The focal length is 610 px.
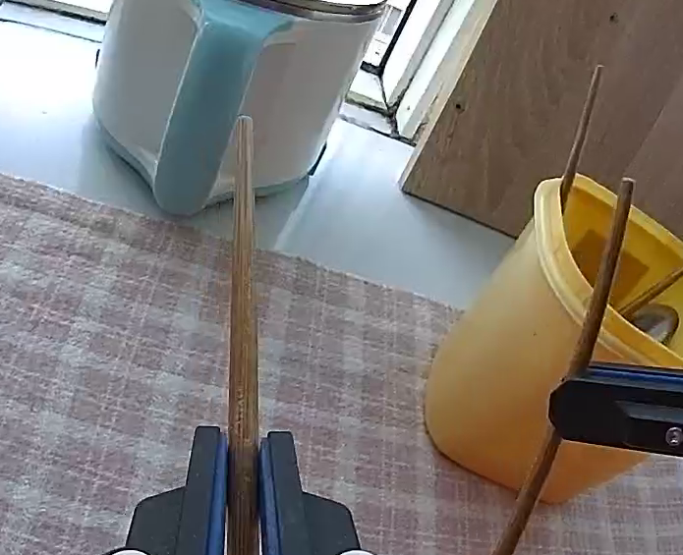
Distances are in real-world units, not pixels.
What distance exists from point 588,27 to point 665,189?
171mm

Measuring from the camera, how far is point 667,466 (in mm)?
402

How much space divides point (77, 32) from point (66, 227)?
24.4cm

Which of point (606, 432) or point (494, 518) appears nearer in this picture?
point (606, 432)

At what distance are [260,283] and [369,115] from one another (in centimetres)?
25.7

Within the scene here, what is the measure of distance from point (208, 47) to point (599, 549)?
14.35 inches

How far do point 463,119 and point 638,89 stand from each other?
152 millimetres

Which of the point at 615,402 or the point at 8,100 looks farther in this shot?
the point at 8,100

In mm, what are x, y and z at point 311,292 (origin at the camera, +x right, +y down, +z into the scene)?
(-18, 9, 365)

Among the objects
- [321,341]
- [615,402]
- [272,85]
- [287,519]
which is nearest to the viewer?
[287,519]

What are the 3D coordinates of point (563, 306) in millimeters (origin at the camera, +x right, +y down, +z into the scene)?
(93, 12, 242)

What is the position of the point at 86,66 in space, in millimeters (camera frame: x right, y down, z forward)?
(-199, -173, 436)

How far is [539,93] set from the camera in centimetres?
43.7

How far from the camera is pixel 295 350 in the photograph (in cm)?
33.2

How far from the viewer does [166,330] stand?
0.997ft

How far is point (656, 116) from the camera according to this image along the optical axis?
1.464ft

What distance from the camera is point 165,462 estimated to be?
0.846 ft

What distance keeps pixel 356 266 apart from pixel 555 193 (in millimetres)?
159

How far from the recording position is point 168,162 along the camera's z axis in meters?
0.30

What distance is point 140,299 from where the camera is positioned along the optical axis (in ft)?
1.02

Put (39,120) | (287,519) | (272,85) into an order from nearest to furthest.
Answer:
(287,519)
(272,85)
(39,120)

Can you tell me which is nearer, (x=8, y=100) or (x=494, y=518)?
(x=494, y=518)

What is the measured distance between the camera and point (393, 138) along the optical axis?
54.5 cm
